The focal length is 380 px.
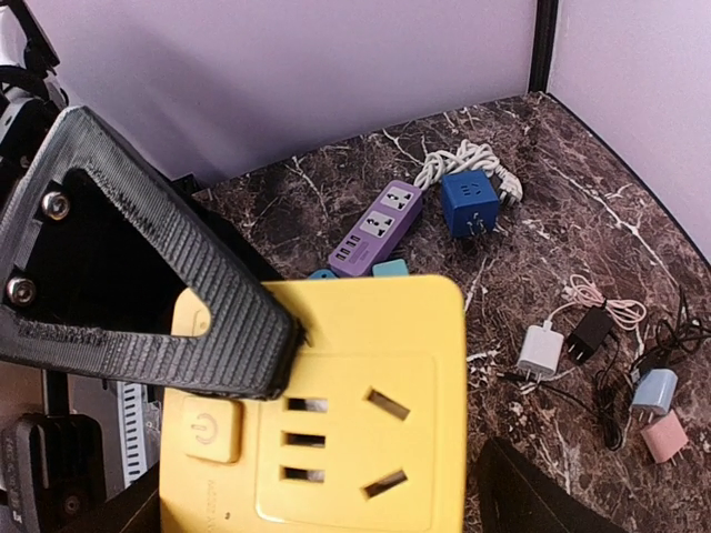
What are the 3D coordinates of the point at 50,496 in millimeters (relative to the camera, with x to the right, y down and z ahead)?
(-95, 74, 81)

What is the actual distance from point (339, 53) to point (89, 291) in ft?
1.913

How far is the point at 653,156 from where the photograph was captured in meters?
0.454

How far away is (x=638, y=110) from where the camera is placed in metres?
0.452

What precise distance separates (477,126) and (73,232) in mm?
644

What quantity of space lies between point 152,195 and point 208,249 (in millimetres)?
17

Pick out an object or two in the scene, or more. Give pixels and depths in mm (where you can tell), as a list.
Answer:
- power button [211, 428]: 63 mm
- purple strip [383, 225]: 468 mm
- pink adaptor [664, 435]
- black charger [587, 333]: 350 mm
- white charger [540, 352]: 350 mm
- blue block [470, 207]: 432 mm

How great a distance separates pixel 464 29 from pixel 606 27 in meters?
0.251

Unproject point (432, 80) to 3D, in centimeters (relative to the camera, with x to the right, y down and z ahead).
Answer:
(16.0, -34.2, 62.8)

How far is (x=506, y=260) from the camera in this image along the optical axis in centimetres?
44.7

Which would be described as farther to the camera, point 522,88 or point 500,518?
point 522,88

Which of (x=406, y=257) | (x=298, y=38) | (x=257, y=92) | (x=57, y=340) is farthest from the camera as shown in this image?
(x=257, y=92)

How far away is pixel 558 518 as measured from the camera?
0.054 meters

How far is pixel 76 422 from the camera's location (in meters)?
0.100

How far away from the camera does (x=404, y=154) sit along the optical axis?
58.4 centimetres

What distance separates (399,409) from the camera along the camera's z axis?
61 mm

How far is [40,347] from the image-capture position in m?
0.062

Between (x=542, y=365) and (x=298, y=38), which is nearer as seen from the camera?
(x=542, y=365)
